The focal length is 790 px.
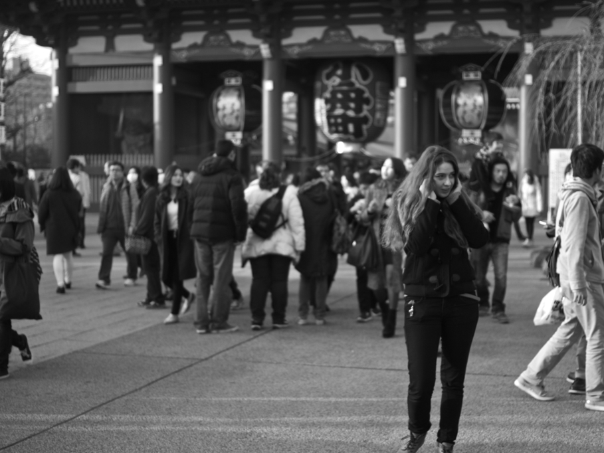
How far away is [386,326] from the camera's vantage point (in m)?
7.66

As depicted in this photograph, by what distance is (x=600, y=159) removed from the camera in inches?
206

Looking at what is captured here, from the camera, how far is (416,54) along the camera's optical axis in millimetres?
20877

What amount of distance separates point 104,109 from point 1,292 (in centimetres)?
1928

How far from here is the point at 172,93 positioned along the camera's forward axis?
22387mm

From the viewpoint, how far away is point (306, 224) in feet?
27.8

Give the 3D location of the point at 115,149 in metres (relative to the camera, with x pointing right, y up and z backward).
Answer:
(-5.72, 2.38, -24.50)

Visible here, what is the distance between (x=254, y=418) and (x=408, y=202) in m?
1.87

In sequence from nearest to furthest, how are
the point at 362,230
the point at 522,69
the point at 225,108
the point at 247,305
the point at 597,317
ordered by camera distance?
the point at 597,317, the point at 362,230, the point at 247,305, the point at 522,69, the point at 225,108

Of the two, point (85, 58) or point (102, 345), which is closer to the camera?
point (102, 345)

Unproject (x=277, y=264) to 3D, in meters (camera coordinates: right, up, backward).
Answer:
(-0.25, -0.38, -8.11)

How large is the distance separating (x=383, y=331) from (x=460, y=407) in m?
3.53

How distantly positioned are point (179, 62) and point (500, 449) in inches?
756

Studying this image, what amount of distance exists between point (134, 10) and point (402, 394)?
59.8 ft

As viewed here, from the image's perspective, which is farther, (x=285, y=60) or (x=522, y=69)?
(x=285, y=60)

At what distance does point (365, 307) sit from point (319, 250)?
31.8 inches

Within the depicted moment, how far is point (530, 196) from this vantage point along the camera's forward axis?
16.9 m

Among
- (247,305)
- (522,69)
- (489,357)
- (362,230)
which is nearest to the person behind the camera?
(489,357)

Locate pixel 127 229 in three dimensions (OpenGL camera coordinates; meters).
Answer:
(-2.38, -0.04, -10.91)

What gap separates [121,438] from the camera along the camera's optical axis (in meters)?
4.73

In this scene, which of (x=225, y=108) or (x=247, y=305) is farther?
(x=225, y=108)

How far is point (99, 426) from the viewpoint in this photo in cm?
497

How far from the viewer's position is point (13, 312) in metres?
5.96
